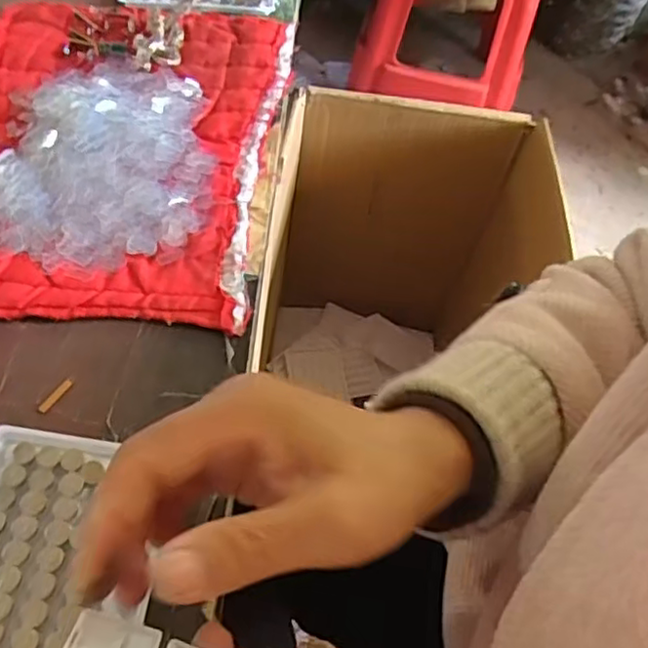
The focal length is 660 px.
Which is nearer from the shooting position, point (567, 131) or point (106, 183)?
point (106, 183)

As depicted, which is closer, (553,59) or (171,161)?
(171,161)

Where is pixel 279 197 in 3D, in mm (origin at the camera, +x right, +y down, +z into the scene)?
(-70, -192, 1010)

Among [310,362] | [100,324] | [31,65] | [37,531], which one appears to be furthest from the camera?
[310,362]

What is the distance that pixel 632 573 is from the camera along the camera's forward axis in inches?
8.00

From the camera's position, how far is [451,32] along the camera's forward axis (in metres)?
1.785

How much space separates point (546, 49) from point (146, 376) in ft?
5.910

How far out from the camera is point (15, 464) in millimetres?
304

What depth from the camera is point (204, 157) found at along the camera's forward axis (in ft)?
1.463

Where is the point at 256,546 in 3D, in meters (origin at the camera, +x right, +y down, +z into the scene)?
(-0.021, 0.066, 0.195)

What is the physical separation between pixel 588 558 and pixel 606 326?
0.136 meters

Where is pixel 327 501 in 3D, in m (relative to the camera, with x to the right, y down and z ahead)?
(0.001, 0.055, 0.205)

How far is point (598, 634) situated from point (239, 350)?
0.748 ft

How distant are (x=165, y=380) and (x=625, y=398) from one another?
0.226m

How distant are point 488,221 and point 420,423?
2.839 feet

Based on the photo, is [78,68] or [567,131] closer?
[78,68]

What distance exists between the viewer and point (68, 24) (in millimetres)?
511

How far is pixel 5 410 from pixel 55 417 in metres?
0.026

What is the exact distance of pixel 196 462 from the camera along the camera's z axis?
0.701 ft

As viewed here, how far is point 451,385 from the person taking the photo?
0.271 metres

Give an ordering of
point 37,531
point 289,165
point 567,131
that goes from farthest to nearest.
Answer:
point 567,131
point 289,165
point 37,531

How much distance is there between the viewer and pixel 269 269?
1084 mm

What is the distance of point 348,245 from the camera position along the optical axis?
43.17 inches
